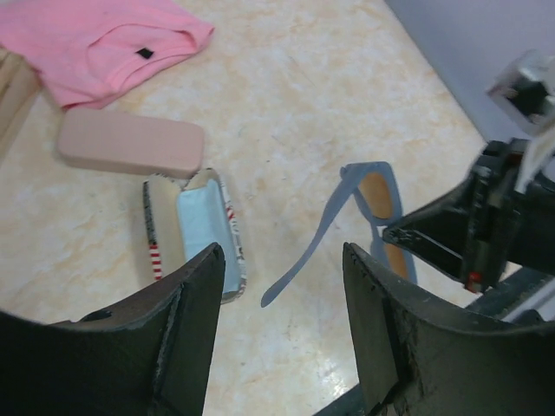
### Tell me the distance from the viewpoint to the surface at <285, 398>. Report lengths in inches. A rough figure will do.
15

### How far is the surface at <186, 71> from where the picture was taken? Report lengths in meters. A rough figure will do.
0.50

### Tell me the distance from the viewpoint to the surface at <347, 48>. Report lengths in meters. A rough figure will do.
0.60

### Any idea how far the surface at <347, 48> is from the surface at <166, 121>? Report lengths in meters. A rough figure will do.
0.37

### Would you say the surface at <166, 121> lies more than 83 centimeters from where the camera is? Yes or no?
No.

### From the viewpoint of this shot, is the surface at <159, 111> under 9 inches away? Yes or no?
No.

